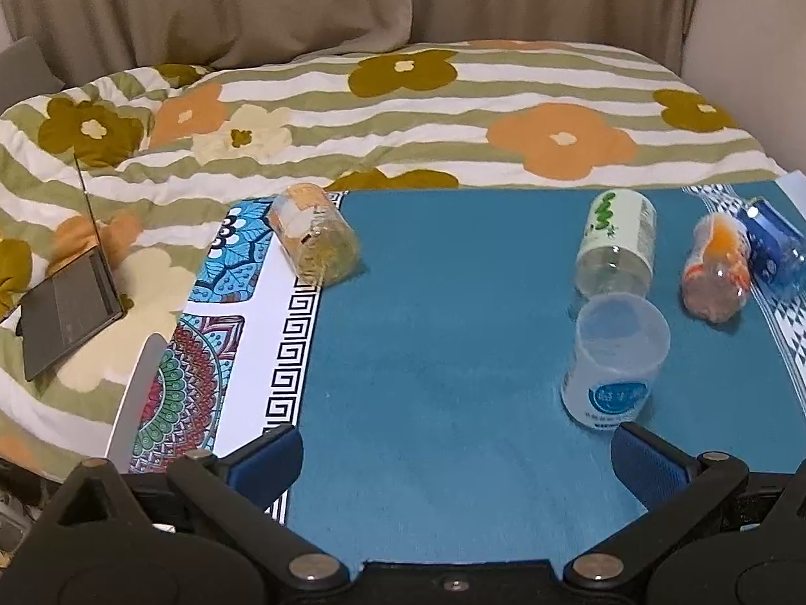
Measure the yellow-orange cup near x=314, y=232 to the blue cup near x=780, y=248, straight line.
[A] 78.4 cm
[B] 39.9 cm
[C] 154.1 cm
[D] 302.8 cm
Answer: [B]
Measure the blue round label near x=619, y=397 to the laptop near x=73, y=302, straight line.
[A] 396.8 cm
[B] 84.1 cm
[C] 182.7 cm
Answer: [B]
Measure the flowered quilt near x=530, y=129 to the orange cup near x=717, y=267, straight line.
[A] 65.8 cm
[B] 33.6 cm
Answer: [A]
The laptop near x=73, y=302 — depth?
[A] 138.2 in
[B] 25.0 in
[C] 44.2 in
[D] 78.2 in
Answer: [B]
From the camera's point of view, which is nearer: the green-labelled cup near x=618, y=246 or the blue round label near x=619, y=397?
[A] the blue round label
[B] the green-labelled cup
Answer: [A]
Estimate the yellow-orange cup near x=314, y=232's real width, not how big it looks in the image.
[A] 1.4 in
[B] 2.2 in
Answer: [B]
